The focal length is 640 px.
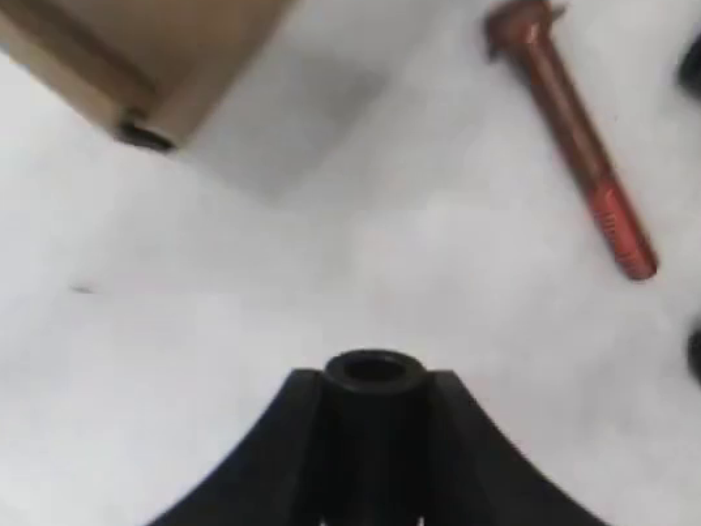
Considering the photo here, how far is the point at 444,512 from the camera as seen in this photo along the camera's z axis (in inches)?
3.63

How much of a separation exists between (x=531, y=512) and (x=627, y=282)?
128 mm

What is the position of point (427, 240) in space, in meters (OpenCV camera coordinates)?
(0.022, -0.006, 0.182)

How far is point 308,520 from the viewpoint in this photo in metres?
0.097

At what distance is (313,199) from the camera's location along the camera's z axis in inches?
7.05

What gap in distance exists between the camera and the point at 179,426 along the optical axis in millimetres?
188

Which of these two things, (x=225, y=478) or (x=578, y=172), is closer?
(x=225, y=478)

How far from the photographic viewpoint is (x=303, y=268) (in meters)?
0.182

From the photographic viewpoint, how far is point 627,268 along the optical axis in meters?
0.176

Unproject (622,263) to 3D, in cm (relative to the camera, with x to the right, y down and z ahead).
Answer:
(7.5, 0.0, 17.6)

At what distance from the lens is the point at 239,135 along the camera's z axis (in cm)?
17.5

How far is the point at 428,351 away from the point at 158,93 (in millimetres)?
103

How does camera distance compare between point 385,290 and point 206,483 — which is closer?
point 206,483

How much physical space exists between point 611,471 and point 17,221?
0.601ft

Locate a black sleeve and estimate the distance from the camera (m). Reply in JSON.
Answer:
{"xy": [371, 461], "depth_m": 0.102}

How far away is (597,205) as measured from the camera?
172 millimetres

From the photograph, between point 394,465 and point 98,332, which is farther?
point 98,332

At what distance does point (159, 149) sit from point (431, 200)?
73mm
